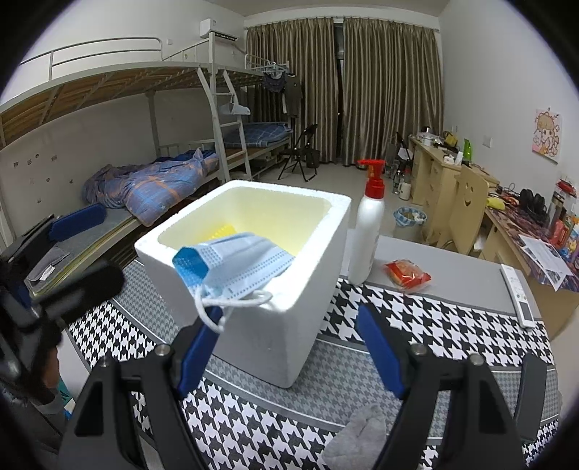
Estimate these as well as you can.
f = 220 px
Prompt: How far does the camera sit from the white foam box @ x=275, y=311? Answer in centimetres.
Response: 12.7 cm.

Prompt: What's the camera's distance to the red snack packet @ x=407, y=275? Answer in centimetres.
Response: 33.7 cm.

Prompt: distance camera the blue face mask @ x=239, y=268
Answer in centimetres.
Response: 12.8 cm.

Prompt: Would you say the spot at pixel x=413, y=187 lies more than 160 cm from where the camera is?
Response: Yes.

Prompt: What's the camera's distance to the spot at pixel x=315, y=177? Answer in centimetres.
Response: 306.0 cm.

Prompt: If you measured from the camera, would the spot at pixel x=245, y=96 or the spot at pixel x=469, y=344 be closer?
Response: The spot at pixel x=469, y=344.

